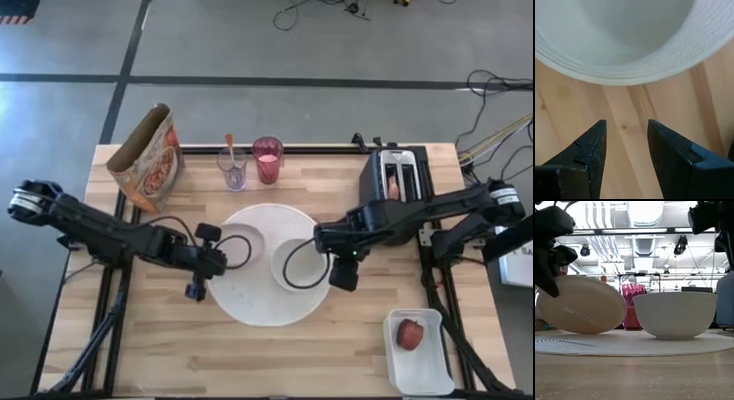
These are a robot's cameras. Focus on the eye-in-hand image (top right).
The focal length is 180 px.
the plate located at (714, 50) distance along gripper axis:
13 cm
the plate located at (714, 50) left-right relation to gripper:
right
